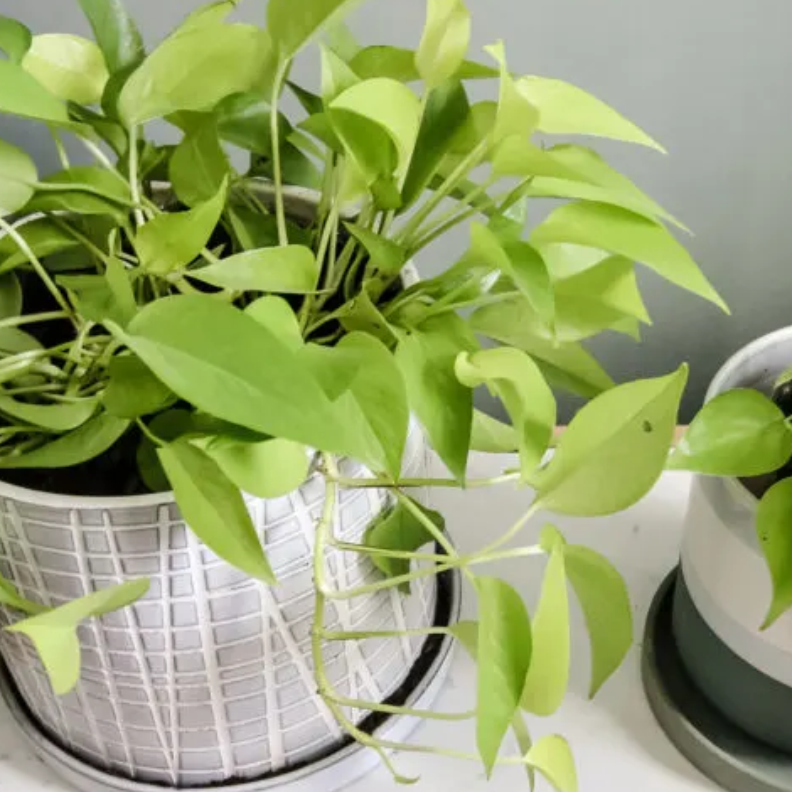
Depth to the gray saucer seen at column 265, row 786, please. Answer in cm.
73.9
